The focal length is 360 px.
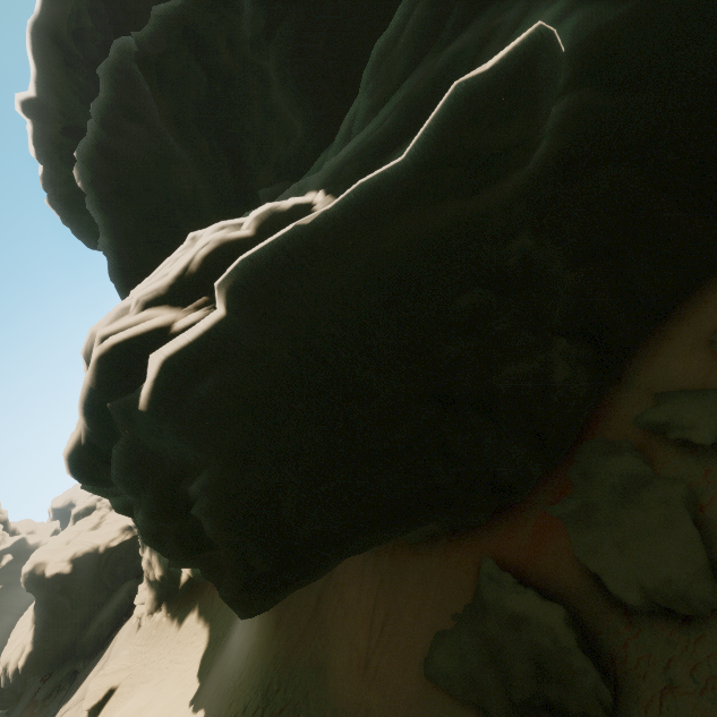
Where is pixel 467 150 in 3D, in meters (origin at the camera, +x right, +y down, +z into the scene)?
(1.41, -2.69, 4.69)

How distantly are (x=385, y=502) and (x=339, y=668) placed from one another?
7496 millimetres

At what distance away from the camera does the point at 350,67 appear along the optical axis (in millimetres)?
16784

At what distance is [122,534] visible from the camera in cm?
4238

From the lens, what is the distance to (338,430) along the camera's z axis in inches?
236

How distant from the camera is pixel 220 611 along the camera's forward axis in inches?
915

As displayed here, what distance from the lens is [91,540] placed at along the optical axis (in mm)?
41385

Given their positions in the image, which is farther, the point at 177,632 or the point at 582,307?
the point at 177,632

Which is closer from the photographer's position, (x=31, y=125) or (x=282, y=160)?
(x=282, y=160)

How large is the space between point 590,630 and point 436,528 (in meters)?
3.27

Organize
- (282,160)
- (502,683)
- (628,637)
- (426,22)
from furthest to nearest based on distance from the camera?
(282,160), (426,22), (502,683), (628,637)

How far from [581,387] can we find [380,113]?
8239 millimetres

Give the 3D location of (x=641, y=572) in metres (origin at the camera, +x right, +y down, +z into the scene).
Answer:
(4.87, 3.68, 6.22)

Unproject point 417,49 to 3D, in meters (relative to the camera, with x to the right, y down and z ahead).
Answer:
(1.62, -8.47, 9.92)

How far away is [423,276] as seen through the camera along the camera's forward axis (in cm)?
572

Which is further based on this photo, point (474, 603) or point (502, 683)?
point (474, 603)

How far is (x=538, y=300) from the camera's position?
6.99 metres

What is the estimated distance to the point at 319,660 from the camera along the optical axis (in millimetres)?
11402

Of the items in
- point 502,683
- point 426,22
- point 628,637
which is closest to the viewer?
point 628,637

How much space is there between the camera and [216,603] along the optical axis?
79.1 feet

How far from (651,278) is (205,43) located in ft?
76.9

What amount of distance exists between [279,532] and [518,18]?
1090cm

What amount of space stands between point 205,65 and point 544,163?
21.1 m
